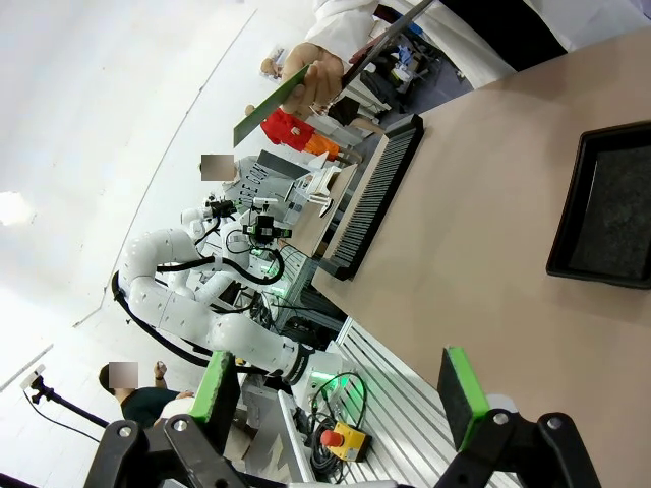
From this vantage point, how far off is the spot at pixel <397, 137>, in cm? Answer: Around 100.8 centimeters
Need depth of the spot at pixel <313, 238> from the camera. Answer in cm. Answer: Around 216.9 centimeters
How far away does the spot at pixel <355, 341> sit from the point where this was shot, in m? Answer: Around 1.085 meters
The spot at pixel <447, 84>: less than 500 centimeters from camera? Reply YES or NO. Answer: YES
